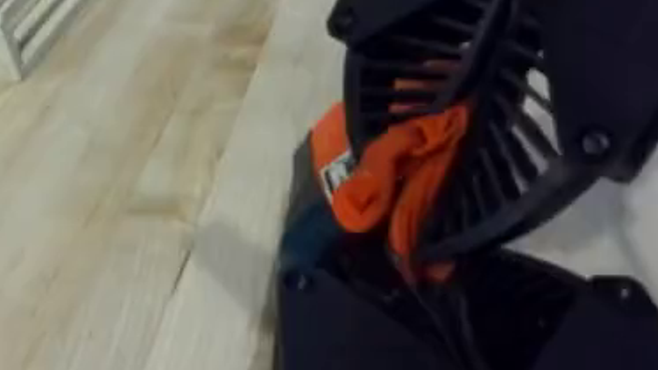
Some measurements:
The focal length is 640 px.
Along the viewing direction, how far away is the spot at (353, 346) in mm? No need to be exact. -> 140 mm
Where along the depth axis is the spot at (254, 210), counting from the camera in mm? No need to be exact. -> 384 mm
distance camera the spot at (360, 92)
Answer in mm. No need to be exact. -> 184 mm
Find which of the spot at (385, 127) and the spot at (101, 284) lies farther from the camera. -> the spot at (101, 284)
